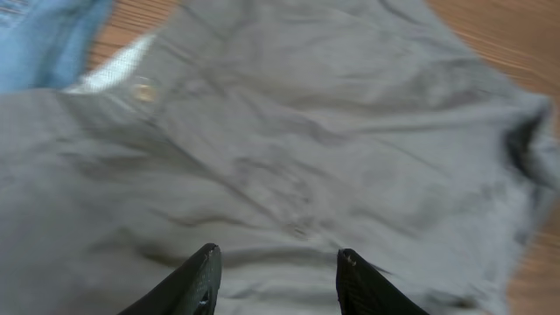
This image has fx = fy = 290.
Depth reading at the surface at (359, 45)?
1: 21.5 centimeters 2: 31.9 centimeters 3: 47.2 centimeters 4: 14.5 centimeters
2
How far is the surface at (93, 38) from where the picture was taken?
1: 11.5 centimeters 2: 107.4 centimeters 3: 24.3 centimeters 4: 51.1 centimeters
3
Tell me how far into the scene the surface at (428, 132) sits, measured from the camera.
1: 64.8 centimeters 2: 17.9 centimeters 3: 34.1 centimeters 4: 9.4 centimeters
3
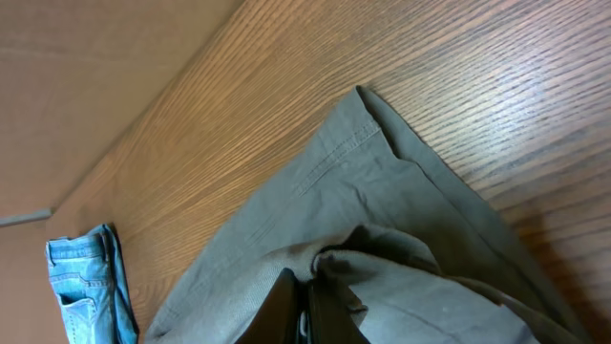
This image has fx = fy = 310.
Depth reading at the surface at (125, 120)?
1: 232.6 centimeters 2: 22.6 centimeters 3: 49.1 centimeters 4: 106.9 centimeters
3
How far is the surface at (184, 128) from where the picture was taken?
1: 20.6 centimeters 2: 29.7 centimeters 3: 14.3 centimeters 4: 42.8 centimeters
4
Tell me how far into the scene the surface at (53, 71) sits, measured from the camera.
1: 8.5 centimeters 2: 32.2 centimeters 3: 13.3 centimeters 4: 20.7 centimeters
2
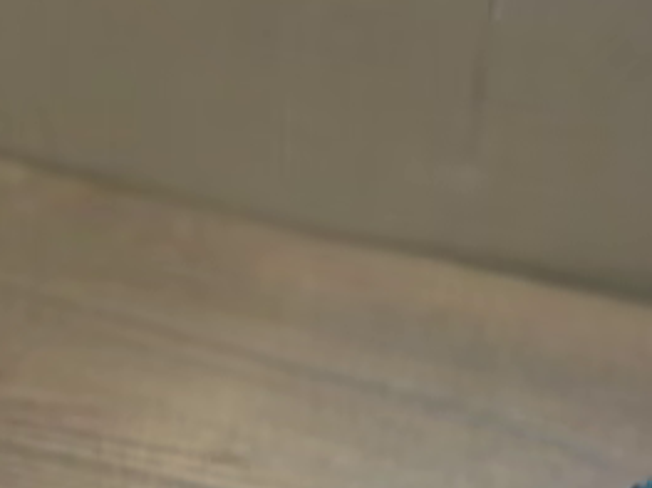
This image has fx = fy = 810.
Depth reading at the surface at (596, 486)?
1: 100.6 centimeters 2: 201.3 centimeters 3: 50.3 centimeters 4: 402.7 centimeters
3
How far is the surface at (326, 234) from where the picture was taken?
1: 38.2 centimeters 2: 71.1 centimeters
2
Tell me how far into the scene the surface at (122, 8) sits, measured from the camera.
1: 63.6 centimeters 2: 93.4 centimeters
1
